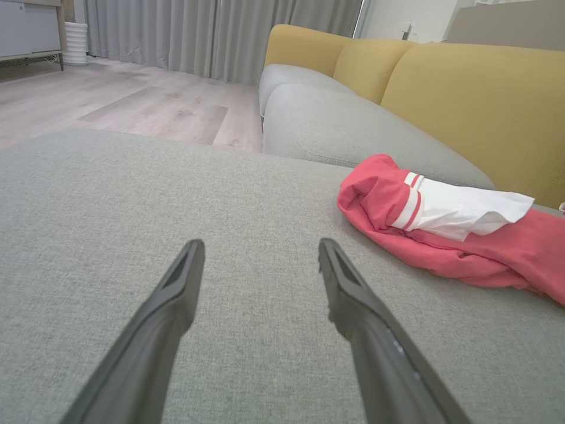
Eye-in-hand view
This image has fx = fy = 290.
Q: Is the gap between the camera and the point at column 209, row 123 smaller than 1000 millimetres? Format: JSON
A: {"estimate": false}
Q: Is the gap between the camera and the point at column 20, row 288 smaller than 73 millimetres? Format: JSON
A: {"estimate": false}
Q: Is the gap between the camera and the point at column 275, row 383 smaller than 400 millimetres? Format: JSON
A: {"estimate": true}
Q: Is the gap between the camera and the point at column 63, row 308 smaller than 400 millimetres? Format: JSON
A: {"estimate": true}
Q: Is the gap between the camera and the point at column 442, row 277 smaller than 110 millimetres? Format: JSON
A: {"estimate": false}
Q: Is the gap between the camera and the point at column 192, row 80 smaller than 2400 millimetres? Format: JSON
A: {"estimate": false}
